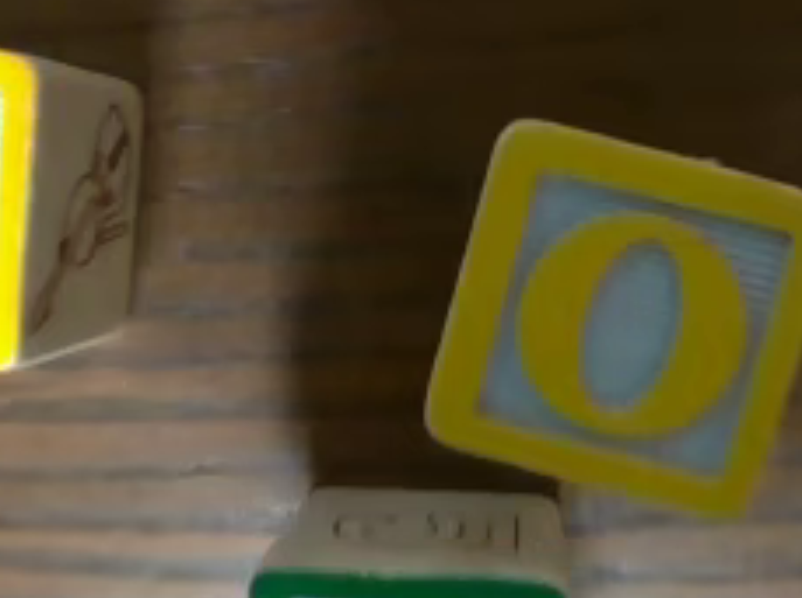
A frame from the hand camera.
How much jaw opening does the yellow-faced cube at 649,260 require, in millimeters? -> 30
